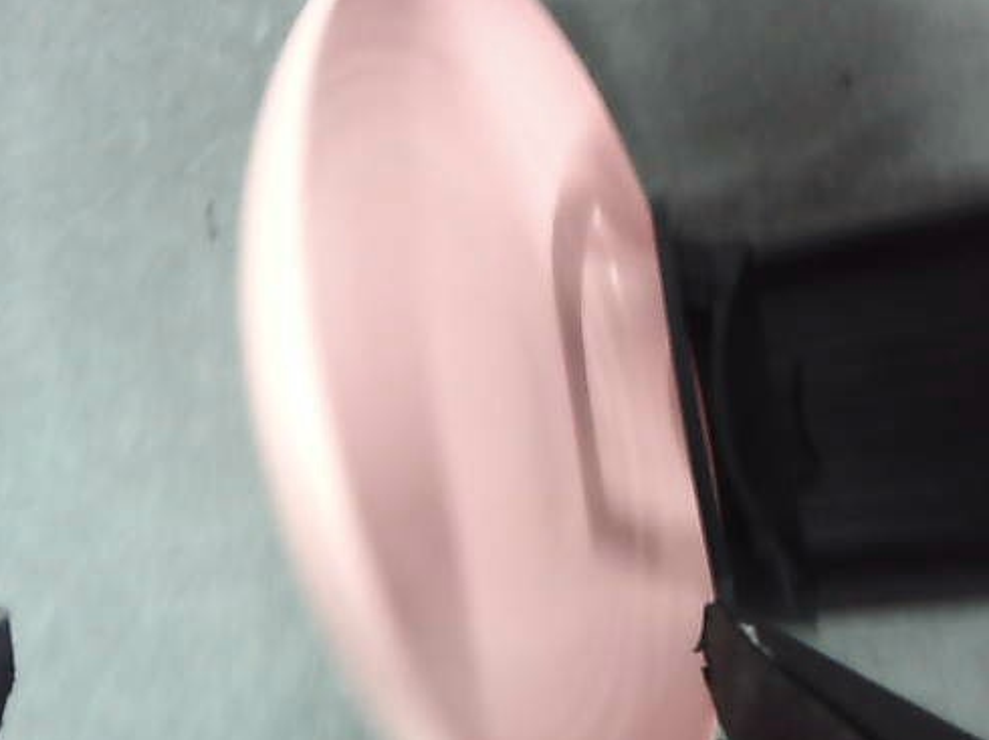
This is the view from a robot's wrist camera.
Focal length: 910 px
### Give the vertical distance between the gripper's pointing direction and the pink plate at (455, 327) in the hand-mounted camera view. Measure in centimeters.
It's 0.9 cm up.

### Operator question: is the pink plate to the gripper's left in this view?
no

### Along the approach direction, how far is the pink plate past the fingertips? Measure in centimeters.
12.6 cm from the fingertips.

